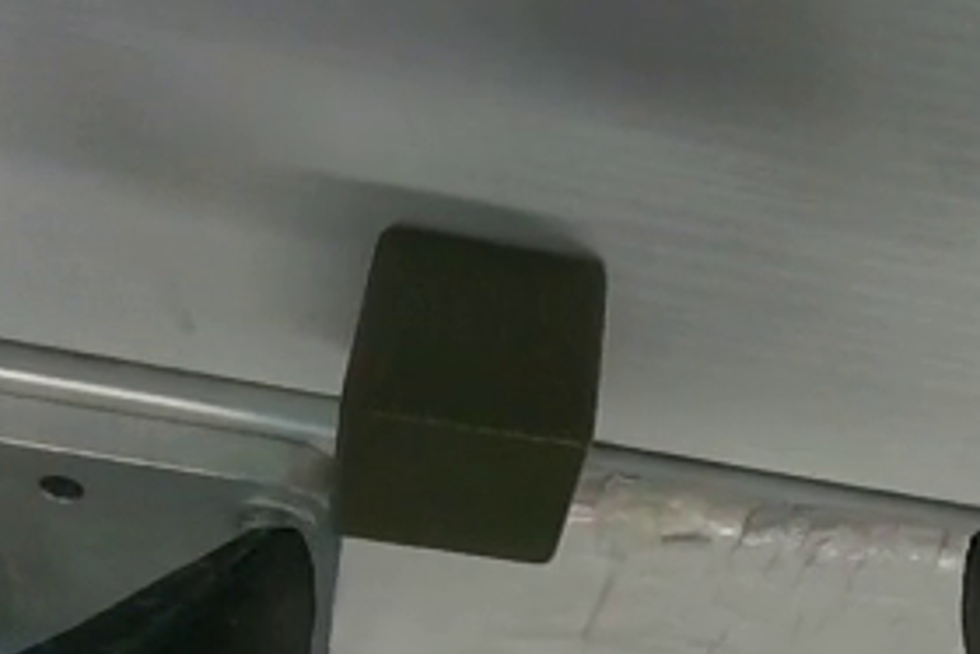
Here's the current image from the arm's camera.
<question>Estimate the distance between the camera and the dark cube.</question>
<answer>15.8cm.</answer>
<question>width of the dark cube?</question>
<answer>2.9cm.</answer>
